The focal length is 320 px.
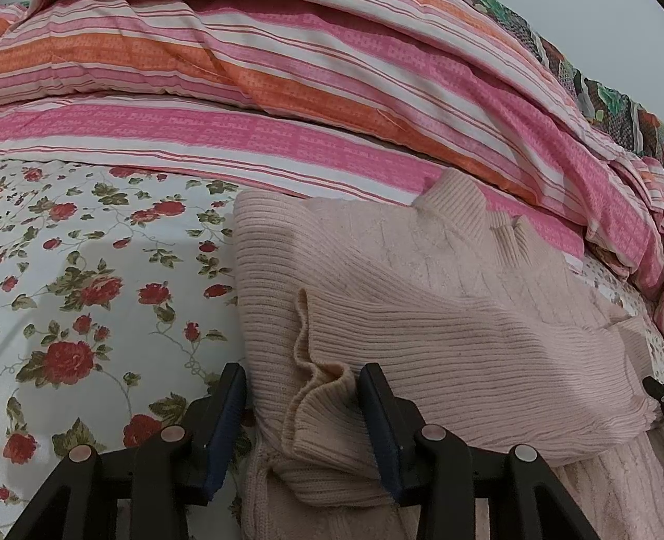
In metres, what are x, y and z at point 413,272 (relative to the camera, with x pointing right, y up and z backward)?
(0.048, -0.001, -0.184)

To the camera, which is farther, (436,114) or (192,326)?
(436,114)

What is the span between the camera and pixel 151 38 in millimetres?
197

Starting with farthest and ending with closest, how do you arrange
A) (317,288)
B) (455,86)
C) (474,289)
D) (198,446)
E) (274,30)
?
(455,86) > (274,30) > (474,289) > (317,288) > (198,446)

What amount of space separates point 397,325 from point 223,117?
0.24m

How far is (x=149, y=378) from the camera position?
0.10 m

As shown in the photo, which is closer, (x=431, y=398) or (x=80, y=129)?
(x=431, y=398)

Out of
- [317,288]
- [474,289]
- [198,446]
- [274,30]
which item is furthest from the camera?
[274,30]

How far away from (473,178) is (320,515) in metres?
0.33

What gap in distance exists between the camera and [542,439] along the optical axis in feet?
0.38

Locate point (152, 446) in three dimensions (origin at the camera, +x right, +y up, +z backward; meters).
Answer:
(-0.044, -0.043, -0.061)

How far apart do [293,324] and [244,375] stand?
0.03 m

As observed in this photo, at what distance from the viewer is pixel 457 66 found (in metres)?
0.24

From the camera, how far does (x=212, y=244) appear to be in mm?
160

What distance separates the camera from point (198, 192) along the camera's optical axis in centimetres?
19.0

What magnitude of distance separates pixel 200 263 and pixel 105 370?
0.231ft

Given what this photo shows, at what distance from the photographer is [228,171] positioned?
0.21 meters

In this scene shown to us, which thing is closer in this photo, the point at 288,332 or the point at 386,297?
the point at 288,332

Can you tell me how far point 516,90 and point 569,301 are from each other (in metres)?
0.21

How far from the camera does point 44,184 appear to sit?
0.15m

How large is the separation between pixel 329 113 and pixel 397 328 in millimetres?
215

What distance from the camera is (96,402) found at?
0.263 ft

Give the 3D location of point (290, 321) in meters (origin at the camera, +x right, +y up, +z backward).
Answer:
(-0.015, -0.019, -0.120)
